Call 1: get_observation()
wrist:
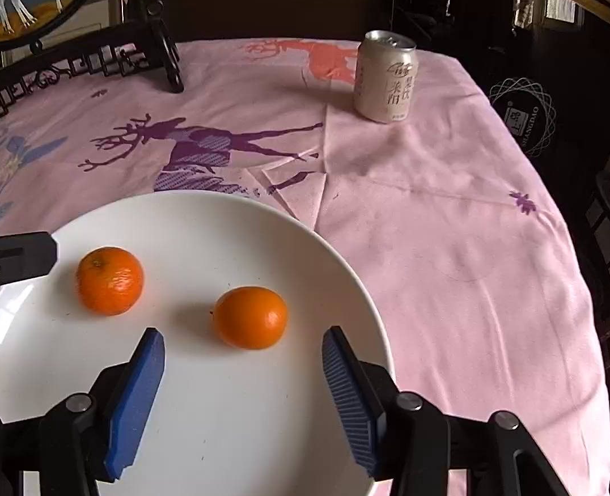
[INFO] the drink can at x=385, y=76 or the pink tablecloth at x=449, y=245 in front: The pink tablecloth.
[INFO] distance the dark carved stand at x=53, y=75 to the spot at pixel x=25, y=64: 49 millimeters.
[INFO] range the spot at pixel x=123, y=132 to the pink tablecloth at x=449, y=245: 335 millimeters.
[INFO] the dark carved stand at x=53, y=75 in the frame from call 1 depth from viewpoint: 358 millimeters.
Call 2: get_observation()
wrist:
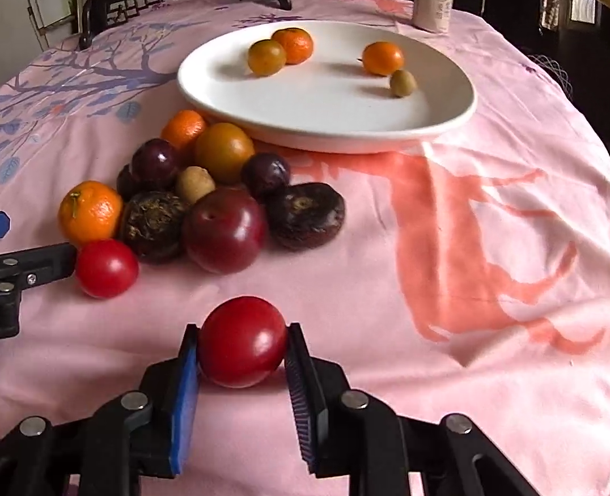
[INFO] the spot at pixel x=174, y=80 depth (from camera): 309 millimeters.
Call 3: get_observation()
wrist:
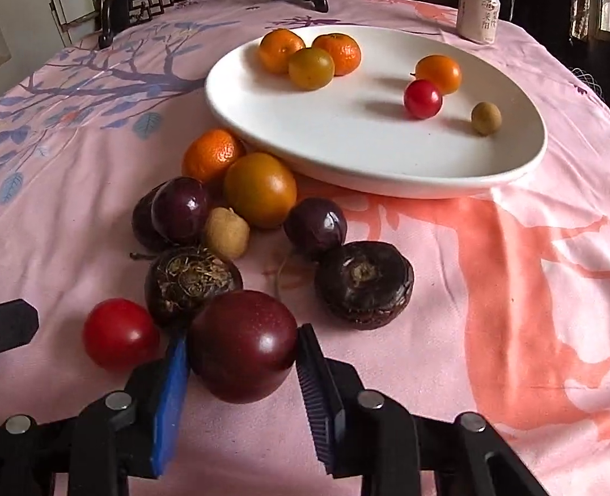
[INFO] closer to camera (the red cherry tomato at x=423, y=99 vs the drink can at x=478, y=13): The red cherry tomato.
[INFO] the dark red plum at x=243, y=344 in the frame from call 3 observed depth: 103 millimeters.
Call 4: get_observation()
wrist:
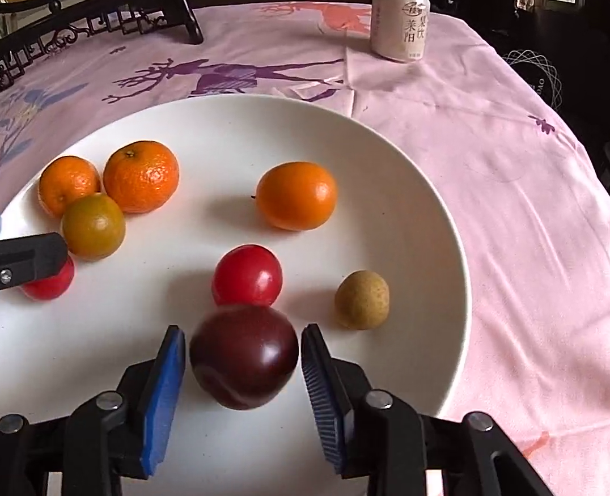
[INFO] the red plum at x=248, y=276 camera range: 140 millimeters.
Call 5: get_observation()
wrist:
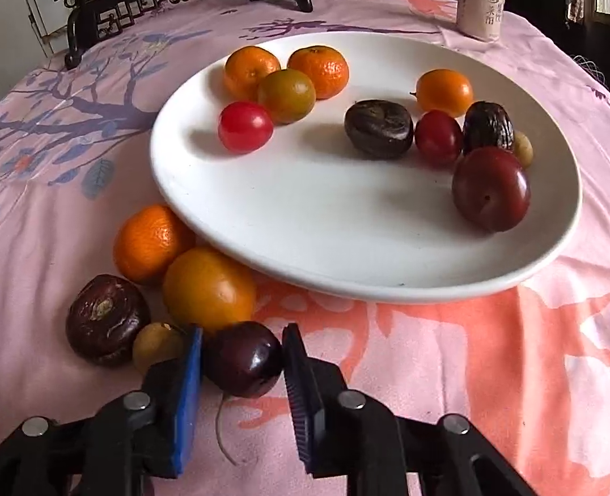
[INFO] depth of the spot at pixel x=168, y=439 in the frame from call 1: 157 millimeters.
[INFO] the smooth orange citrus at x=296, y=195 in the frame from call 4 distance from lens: 164 millimeters.
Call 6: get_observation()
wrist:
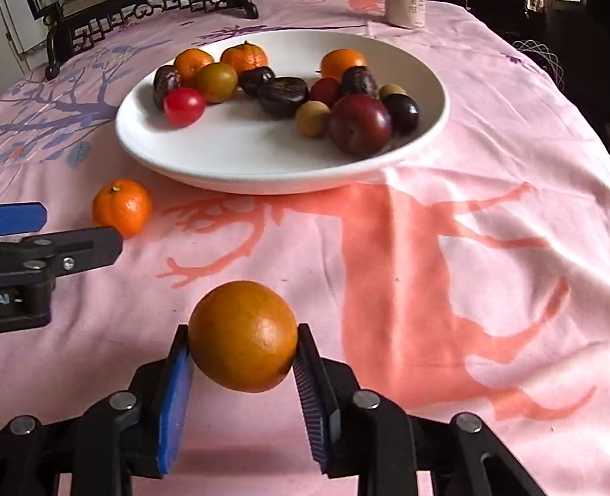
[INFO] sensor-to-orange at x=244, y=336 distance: 99 millimeters.
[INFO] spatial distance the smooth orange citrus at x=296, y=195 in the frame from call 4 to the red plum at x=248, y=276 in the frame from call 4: 47 millimeters.
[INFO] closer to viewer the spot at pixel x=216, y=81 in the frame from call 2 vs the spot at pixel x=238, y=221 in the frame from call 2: The spot at pixel x=238, y=221 in the frame from call 2.
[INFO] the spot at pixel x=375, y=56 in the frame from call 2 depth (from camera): 290 millimeters.
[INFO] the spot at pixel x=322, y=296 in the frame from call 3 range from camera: 139 millimeters.
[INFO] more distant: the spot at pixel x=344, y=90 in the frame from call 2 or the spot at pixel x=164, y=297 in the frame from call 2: The spot at pixel x=344, y=90 in the frame from call 2.
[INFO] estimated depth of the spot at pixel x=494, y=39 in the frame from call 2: 459 millimeters.
